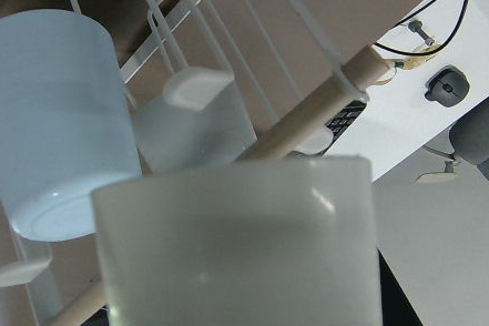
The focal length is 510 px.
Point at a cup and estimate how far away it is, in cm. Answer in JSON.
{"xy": [240, 266], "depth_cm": 10.2}
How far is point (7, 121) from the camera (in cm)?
20.6
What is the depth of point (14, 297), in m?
0.642
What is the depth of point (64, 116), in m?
0.205
